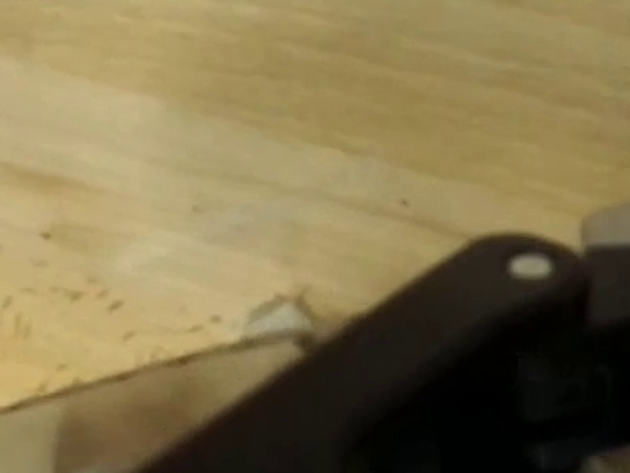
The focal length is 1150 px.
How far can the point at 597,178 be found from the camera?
16.8 cm

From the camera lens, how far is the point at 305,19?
0.177 metres

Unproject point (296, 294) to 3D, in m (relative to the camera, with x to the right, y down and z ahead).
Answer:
(-0.003, 0.010, 0.209)

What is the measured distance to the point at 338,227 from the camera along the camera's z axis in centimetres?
19.6

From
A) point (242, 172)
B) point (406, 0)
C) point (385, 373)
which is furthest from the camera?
point (242, 172)

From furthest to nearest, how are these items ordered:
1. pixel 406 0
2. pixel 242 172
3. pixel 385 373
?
pixel 242 172 > pixel 406 0 > pixel 385 373

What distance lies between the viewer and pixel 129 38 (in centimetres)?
19.5

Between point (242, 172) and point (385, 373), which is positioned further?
point (242, 172)

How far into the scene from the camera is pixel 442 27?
0.547 ft

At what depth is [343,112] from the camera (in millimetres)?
183

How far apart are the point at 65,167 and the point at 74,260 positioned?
0.021 meters

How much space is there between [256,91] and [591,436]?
8.9 cm

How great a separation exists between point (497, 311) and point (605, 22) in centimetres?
6.2

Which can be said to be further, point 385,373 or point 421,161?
point 421,161

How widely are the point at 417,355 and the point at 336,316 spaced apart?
0.102 meters

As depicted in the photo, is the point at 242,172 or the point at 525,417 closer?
the point at 525,417

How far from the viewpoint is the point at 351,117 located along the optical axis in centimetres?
18.3

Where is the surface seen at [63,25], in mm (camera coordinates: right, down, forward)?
(-40, -35, 200)

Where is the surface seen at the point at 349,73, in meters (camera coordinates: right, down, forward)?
(0.005, -0.025, 0.179)

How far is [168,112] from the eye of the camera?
200 mm

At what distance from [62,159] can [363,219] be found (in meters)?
0.059

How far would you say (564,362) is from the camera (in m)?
0.117

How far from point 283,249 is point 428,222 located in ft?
0.096
